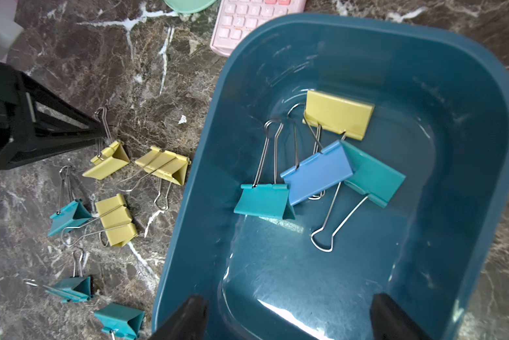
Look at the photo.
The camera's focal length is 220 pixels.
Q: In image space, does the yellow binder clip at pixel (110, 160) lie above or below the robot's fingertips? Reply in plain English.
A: The yellow binder clip at pixel (110, 160) appears above the robot's fingertips in the photo.
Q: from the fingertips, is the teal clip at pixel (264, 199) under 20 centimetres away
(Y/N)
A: Y.
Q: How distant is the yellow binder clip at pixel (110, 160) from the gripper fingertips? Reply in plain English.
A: 25.6 centimetres in a straight line.
